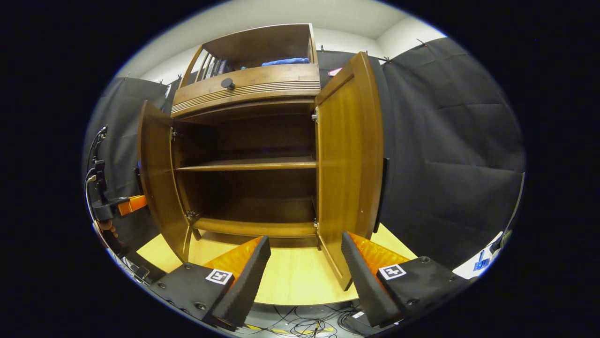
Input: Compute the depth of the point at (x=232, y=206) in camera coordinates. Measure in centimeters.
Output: around 74.1 cm
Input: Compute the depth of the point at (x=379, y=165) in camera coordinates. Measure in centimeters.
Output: around 15.8 cm
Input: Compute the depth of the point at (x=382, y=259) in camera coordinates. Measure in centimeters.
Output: around 8.2 cm
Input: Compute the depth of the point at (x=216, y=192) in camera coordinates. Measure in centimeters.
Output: around 78.4 cm
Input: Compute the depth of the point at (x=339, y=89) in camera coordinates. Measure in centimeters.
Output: around 23.8 cm
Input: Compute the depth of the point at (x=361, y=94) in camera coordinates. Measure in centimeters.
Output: around 16.3 cm
